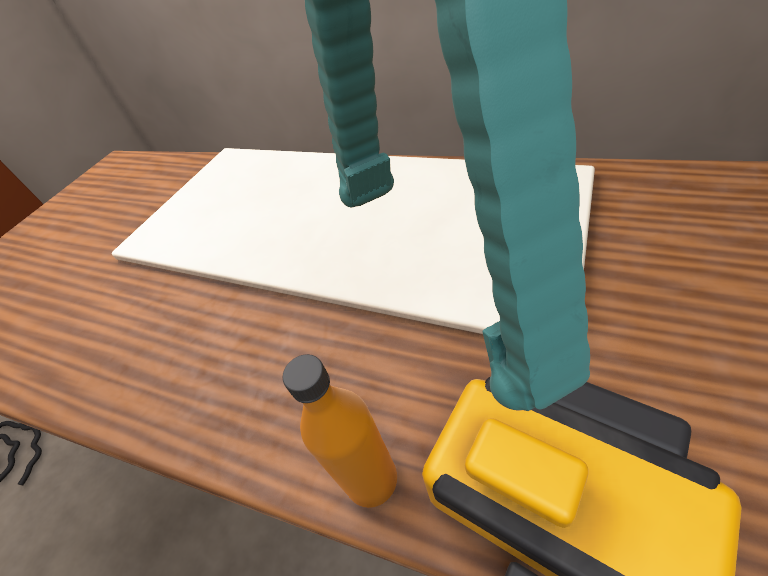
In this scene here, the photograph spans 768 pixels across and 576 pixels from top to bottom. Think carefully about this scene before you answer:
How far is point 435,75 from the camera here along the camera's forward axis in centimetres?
192.9

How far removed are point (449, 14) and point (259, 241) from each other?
80.8 centimetres

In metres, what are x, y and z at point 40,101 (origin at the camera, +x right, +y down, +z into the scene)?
(-1.943, -1.055, 2.287)

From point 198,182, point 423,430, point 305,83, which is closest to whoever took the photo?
point 423,430

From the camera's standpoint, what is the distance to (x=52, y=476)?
150.9 centimetres

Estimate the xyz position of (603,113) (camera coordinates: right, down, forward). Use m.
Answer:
(0.990, -0.787, 1.823)

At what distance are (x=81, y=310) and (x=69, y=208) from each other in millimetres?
499

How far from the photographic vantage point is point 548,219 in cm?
14.6

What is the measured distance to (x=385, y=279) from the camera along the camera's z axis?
73.0 centimetres

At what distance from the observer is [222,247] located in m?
0.879

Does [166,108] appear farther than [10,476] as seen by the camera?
Yes

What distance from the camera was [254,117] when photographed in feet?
8.040

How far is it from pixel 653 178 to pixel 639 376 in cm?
47.2

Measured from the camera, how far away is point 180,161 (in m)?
1.250

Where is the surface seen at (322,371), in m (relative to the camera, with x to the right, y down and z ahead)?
(-0.049, 0.067, 0.323)

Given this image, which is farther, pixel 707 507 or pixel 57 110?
pixel 57 110

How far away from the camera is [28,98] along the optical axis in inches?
87.92

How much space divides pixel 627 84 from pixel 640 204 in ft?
4.215

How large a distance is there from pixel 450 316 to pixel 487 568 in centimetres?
33.3

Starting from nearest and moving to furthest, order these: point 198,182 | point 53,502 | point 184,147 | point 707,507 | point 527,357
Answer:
1. point 527,357
2. point 707,507
3. point 198,182
4. point 53,502
5. point 184,147

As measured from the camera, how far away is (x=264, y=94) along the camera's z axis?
2.307 meters

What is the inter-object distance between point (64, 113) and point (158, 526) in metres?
2.417

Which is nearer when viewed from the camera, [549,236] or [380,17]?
[549,236]
